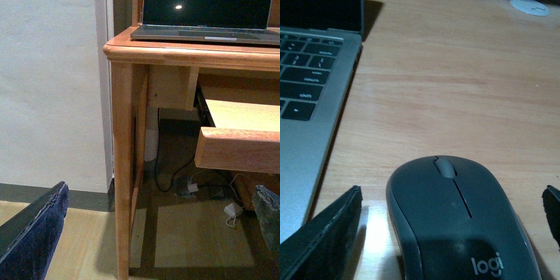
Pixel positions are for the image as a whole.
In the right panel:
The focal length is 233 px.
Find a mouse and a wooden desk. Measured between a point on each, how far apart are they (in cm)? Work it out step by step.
Mouse: at (461, 230), depth ≈ 9.0 cm
Wooden desk: at (489, 98), depth ≈ 21.0 cm
Difference across the image ≈ 8.5 cm
Depth difference = 21.0 - 9.0 = 12.0 cm
Straight-line distance = √(difference across the image² + depth difference²) = √(8.5² + 12.0²) = 14.7 cm
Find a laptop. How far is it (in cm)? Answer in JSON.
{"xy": [284, 111], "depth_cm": 14.6}
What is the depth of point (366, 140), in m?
0.156
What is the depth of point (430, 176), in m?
0.112
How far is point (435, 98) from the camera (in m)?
0.198
